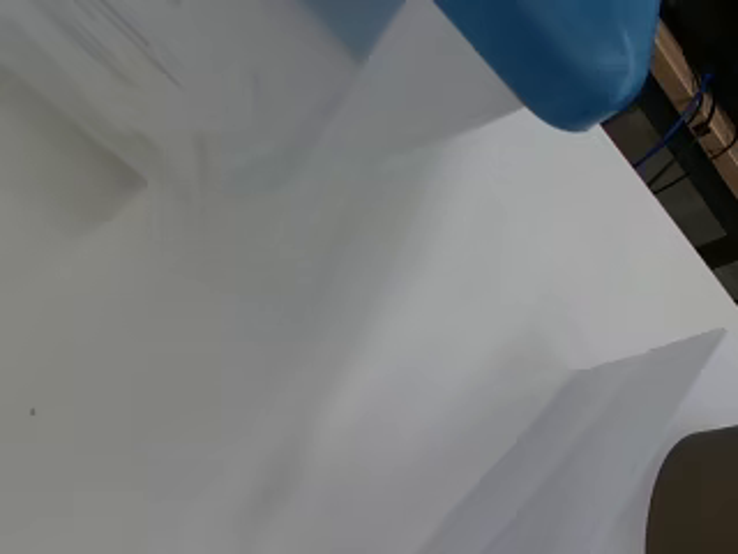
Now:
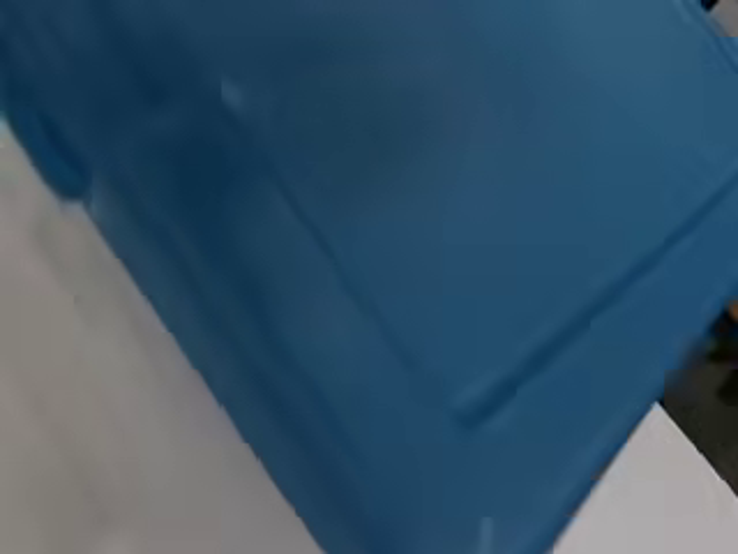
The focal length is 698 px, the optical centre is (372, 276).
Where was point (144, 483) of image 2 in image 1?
[53, 43]
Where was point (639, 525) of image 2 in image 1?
[520, 135]
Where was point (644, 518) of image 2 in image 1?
[524, 130]
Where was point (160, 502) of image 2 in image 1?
[74, 62]
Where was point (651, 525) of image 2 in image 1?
[530, 136]
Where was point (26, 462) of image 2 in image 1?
out of view
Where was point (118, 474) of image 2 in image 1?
[25, 32]
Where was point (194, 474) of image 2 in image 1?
[103, 41]
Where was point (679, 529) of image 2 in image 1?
[553, 142]
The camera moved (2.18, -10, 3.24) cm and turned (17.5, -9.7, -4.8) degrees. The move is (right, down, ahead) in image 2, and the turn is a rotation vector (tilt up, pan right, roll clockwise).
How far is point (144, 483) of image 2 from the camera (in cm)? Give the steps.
Same point in image 1: (53, 43)
Lens distortion: small
With the camera's turn undone = (53, 43) rotated by (-17.5, 9.7, 4.8) degrees = (210, 253)
Shift in y = 253 − 483 = -230 px
Pixels from centre = 253 − 276 = -23 px
Depth = (focal length × move down − pixels from centre × move ahead) / shift = (698 × (-10) − (-23) × 3.24) / (-230) = (-6980 − (-74.52)) / (-230) = -6905.48 / (-230) = 30.0 cm
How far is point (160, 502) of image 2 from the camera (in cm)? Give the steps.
Same point in image 1: (74, 62)
Lens distortion: small
With the camera's turn undone = (74, 62) rotated by (-17.5, 9.7, 4.8) degrees = (225, 270)
Shift in y = 270 − 502 = -232 px
Pixels from centre = 270 − 276 = -6 px
Depth = (focal length × move down − pixels from centre × move ahead) / shift = (698 × (-10) − (-6) × 3.24) / (-232) = (-6980 − (-19.44)) / (-232) = -6960.56 / (-232) = 30.0 cm
